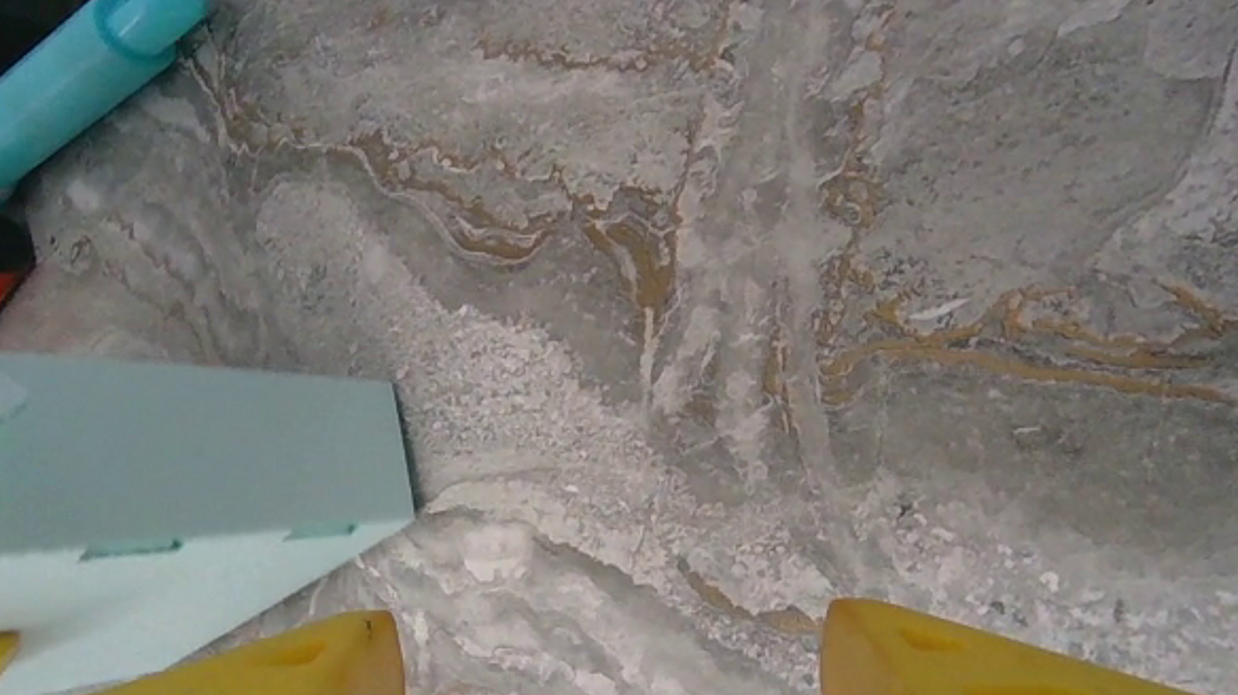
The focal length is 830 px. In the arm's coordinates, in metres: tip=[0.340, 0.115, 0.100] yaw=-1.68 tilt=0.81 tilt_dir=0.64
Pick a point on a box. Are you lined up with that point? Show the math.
Box: at (155, 460)
Where the gripper would land, going straight down: (861, 551)
Gap right in the image: about -0.130 m
Gap up in the image: about 0.020 m
Image right, in the arm's axes = (cos(yaw), sin(yaw)) = (cos(-1.68), sin(-1.68)) = (-0.109, -0.994)
Image up, in the arm's axes = (-sin(yaw), cos(yaw)) = (0.994, -0.109)
Move = gap right * image right + gap up * image up = -0.130 * (-0.109, -0.994) + 0.020 * (0.994, -0.109) = (0.034, 0.127) m
New position = tip + move = (0.340, 0.115) + (0.034, 0.127) = (0.374, 0.242) m
Distance to move = sqrt(0.034^2 + 0.127^2) = 0.131 m
Lined up (within 0.02 m)? 0.131 >= 0.02, so no
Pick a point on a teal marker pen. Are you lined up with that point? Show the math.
Teal marker pen: at (71, 79)
Where the gripper would land, going straight down: (861, 551)
Gap right in the image: about -0.281 m
Gap up in the image: about 0.160 m
Image right, in the arm's axes = (cos(yaw), sin(yaw)) = (cos(-1.68), sin(-1.68)) = (-0.109, -0.994)
Image up, in the arm's axes = (-sin(yaw), cos(yaw)) = (0.994, -0.109)
Move = gap right * image right + gap up * image up = -0.281 * (-0.109, -0.994) + 0.160 * (0.994, -0.109) = (0.190, 0.262) m
New position = tip + move = (0.340, 0.115) + (0.190, 0.262) = (0.530, 0.377) m
Distance to move = sqrt(0.190^2 + 0.262^2) = 0.324 m
Lined up (within 0.02 m)? 0.324 >= 0.02, so no
